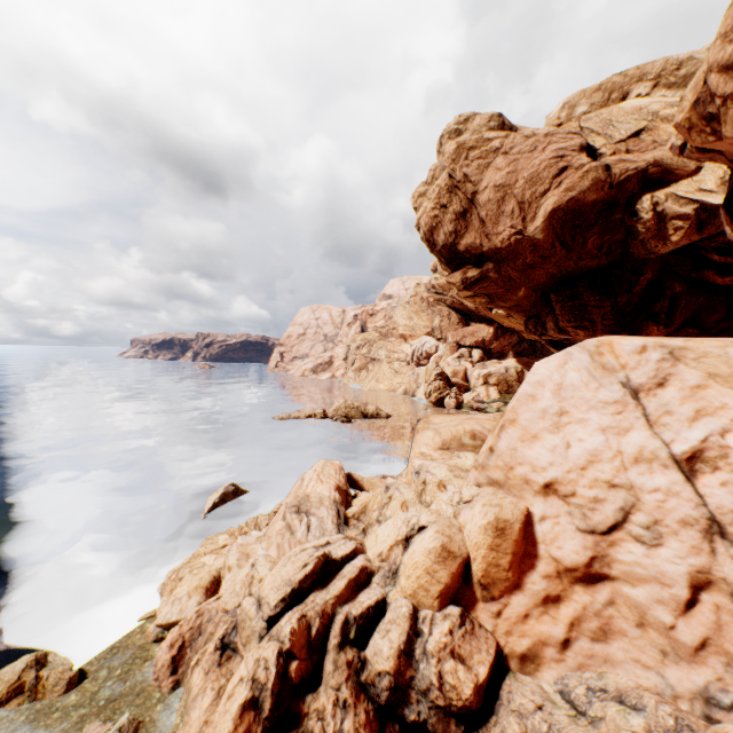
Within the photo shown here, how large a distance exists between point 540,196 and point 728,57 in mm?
26061

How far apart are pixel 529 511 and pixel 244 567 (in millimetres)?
9091

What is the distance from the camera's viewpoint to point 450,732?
24.9 feet

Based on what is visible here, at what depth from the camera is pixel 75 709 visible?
9930 mm

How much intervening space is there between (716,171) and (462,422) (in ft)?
105

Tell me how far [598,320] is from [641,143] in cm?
1551

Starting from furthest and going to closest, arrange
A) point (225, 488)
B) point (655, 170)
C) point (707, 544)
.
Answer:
point (655, 170), point (225, 488), point (707, 544)

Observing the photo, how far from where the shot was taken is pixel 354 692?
7.64 m

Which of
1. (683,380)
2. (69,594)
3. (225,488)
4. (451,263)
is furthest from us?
(451,263)

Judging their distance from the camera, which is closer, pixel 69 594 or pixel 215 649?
pixel 215 649

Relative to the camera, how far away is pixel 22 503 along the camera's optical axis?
75.2ft

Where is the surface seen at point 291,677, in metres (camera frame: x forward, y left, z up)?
(7.51, 1.54, -6.37)

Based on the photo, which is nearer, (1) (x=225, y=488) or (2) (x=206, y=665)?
(2) (x=206, y=665)

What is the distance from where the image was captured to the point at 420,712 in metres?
7.68

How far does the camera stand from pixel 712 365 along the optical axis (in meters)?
7.92

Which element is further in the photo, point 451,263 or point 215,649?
point 451,263

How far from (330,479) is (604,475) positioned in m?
8.51

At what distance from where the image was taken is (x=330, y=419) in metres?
52.4

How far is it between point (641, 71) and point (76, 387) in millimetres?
102207

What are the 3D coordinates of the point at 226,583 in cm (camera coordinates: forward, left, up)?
(1186, 454, -702)

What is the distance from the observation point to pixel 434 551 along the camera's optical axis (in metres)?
8.66

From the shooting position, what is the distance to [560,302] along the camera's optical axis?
39.5m

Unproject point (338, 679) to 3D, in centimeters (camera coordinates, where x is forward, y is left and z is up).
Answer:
(769, 59, -657)
